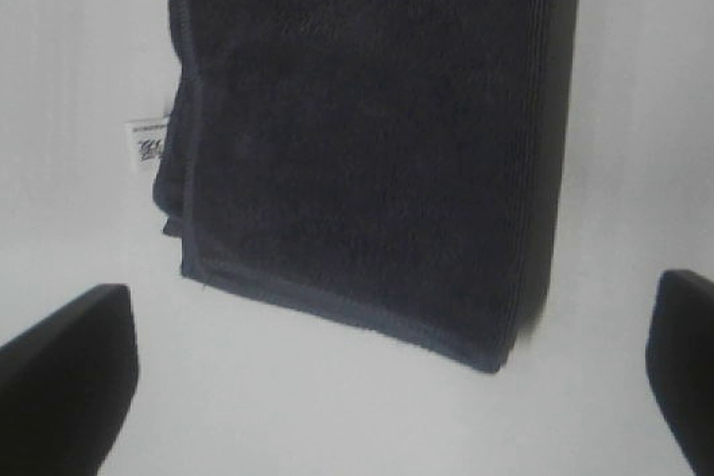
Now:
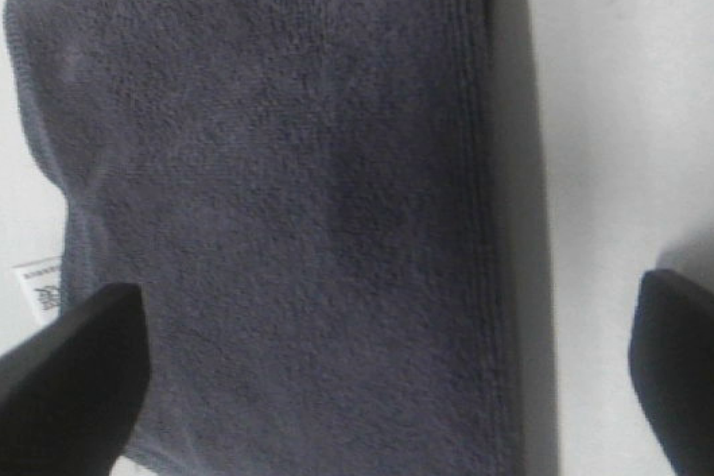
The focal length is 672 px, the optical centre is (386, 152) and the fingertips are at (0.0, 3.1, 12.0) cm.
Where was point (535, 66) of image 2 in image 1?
out of view
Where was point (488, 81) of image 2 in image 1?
out of view
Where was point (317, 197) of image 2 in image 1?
[421, 54]
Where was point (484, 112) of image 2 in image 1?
out of view
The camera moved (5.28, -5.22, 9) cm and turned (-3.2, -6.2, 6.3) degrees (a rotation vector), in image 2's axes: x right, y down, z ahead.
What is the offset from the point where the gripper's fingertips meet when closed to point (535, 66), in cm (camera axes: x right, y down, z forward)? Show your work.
Same point in image 1: out of view, so can't triangulate
Estimated depth ≈ 10.8 cm
Right of the camera = (x − centre x) × depth / focal length = (535 − 386) × 10.8 / 672 = 2.4 cm
Down from the camera = (y − centre y) × depth / focal length = (66 − 152) × 10.8 / 672 = -1.4 cm
Offset = (right, down, depth) − fingertips = (2.4, -1.4, 10.8) − (0.0, 3.1, 12.0) = (2.4, -4.5, -1.2) cm
Between the fingers? no
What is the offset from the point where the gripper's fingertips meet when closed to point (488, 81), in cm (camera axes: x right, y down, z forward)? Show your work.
Same point in image 1: out of view, so can't triangulate
Estimated depth ≈ 11.1 cm
Right of the camera = (x − centre x) × depth / focal length = (488 − 386) × 11.1 / 672 = 1.7 cm
Down from the camera = (y − centre y) × depth / focal length = (81 − 152) × 11.1 / 672 = -1.2 cm
Offset = (right, down, depth) − fingertips = (1.7, -1.2, 11.1) − (0.0, 3.1, 12.0) = (1.7, -4.3, -0.9) cm
Between the fingers? no
